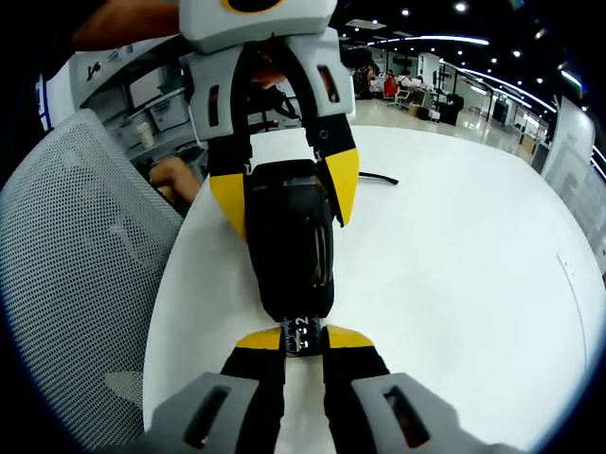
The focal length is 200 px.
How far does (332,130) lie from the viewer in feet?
0.34

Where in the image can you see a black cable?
(383, 178)

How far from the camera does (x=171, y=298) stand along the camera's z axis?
0.14 m

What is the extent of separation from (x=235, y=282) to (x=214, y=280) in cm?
2.0

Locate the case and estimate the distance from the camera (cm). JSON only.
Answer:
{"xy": [289, 249], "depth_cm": 9.5}

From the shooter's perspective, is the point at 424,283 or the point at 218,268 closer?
the point at 424,283

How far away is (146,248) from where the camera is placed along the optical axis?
0.16 metres

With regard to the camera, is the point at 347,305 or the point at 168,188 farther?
the point at 168,188

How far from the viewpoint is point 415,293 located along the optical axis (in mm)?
136

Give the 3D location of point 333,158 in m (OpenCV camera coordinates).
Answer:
(0.015, -0.043, 0.108)

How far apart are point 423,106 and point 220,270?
5.34 meters

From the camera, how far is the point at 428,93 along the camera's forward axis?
3.23 metres

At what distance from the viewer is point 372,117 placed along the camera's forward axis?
314.6 centimetres

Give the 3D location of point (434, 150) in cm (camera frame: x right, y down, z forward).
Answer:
(26.4, -17.2, 32.8)

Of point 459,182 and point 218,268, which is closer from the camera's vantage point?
point 218,268

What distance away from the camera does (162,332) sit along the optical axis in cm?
11.7

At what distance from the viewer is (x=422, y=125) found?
3058 mm

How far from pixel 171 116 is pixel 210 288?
4.147 feet

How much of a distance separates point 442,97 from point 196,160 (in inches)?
208.69

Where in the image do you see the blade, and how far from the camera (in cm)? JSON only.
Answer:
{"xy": [302, 333], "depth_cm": 10.8}
